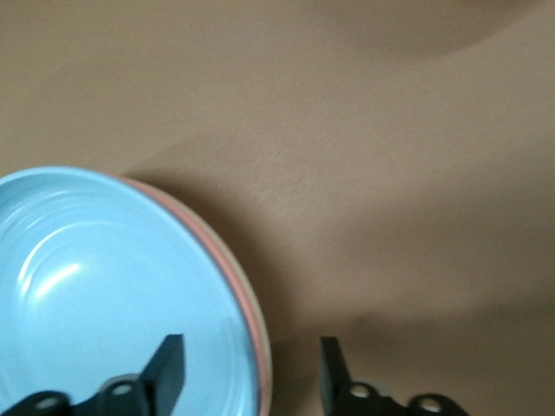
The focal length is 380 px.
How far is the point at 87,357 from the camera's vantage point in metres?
0.225

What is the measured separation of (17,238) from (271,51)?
0.593 feet

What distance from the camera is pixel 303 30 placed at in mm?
197

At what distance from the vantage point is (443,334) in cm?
18.1

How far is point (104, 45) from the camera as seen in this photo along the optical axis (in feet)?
0.763

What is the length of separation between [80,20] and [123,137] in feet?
0.262

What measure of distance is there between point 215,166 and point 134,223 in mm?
54

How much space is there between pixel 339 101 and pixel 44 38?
0.644 ft

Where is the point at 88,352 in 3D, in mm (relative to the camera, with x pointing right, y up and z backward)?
(-114, -87, -225)

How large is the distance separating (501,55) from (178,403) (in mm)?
238

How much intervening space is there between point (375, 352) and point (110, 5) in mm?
250

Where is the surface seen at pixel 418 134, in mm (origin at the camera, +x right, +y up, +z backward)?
(67, 35, -182)

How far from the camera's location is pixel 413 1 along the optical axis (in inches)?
7.12

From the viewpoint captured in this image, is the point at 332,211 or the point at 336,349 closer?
the point at 336,349

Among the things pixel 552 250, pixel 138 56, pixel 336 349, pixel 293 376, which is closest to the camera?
pixel 336 349

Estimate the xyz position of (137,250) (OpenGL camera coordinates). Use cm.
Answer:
(-7.7, -2.3, -21.0)

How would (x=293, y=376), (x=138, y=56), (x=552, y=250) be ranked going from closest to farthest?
(x=552, y=250), (x=293, y=376), (x=138, y=56)

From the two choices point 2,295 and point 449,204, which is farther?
point 2,295

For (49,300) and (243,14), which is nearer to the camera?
(243,14)

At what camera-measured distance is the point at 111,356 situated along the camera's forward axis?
0.221 m

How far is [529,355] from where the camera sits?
0.557 ft

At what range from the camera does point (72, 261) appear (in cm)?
22.3

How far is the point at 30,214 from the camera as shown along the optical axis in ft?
0.702
